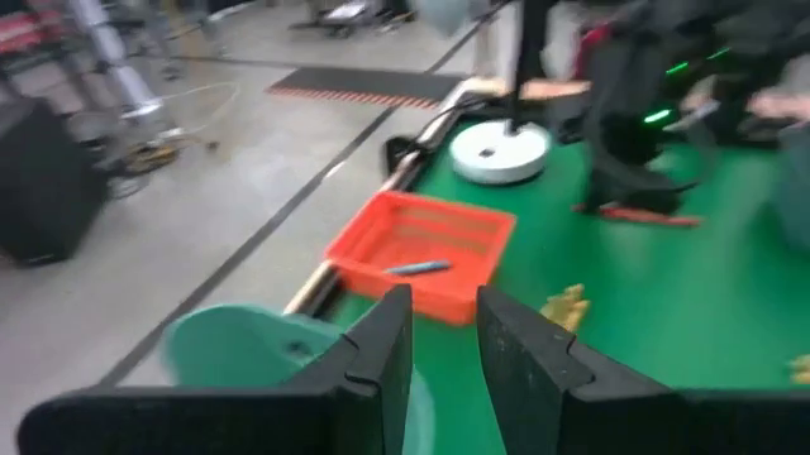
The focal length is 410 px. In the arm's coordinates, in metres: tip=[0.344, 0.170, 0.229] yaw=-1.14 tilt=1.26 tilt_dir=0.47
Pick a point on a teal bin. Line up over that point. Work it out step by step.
Teal bin: at (234, 346)
Spot straight below the gripper: below the picture
Offset right in the picture ≈ -0.147 m
Offset up in the picture ≈ 0.099 m
Picture right, in the arm's axes = (cos(yaw), sin(yaw)) = (cos(-1.14), sin(-1.14)) = (0.418, -0.909)
Picture up, in the arm's axes = (-sin(yaw), cos(yaw)) = (0.909, 0.418)
Move = offset right × picture right + offset up × picture up = -0.147 × (0.418, -0.909) + 0.099 × (0.909, 0.418) = (0.029, 0.175) m
New position = tip + move = (0.344, 0.170) + (0.029, 0.175) = (0.373, 0.345) m
Distance to move = √(0.029² + 0.175²) = 0.177 m
Lined up before the move (within 0.02 m)? 0.177 ≥ 0.02, so no
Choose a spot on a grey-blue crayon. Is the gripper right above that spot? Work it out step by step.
Grey-blue crayon: at (432, 266)
Spot straight below the gripper: below the picture
Offset right in the picture ≈ -0.011 m
Offset up in the picture ≈ 0.239 m
Picture right, in the arm's axes = (cos(yaw), sin(yaw)) = (cos(-1.14), sin(-1.14)) = (0.418, -0.909)
Picture up, in the arm's axes = (-sin(yaw), cos(yaw)) = (0.909, 0.418)
Move = offset right × picture right + offset up × picture up = -0.011 × (0.418, -0.909) + 0.239 × (0.909, 0.418) = (0.213, 0.110) m
New position = tip + move = (0.344, 0.170) + (0.213, 0.110) = (0.557, 0.280) m
Distance to move = √(0.213² + 0.110²) = 0.240 m
Lined up (within 0.02 m)? 0.240 ≥ 0.02, so no
